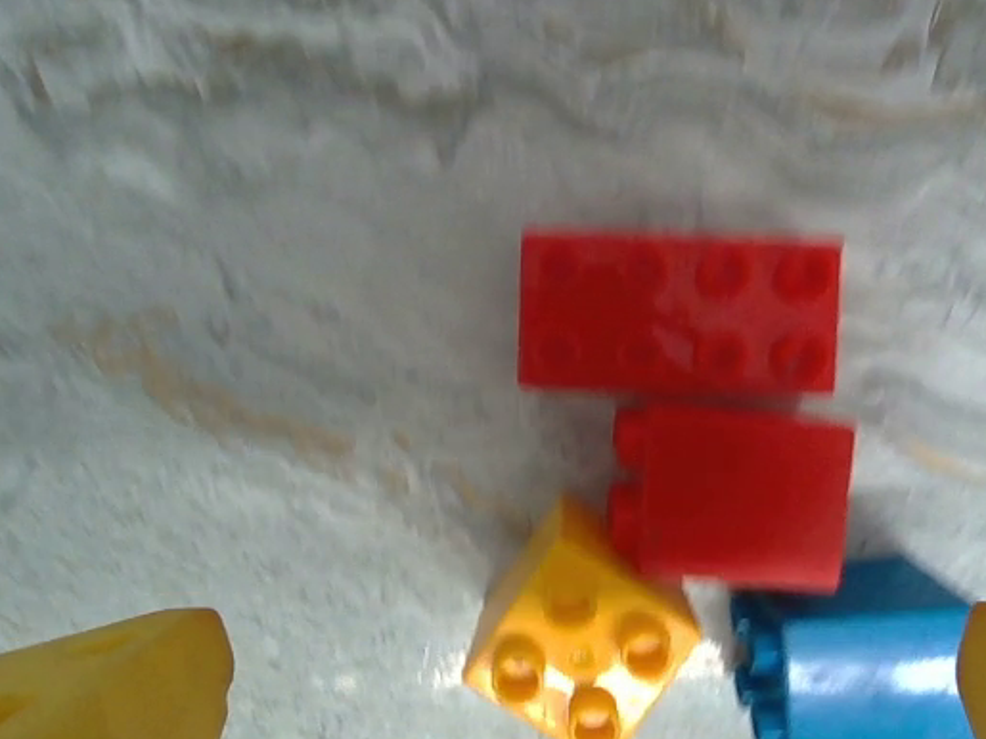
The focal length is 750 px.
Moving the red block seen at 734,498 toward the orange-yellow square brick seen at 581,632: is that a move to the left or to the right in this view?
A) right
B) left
B

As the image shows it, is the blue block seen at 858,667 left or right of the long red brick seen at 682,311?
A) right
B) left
A

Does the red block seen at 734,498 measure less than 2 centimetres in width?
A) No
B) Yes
A

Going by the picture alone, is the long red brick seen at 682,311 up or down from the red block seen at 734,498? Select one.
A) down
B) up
B

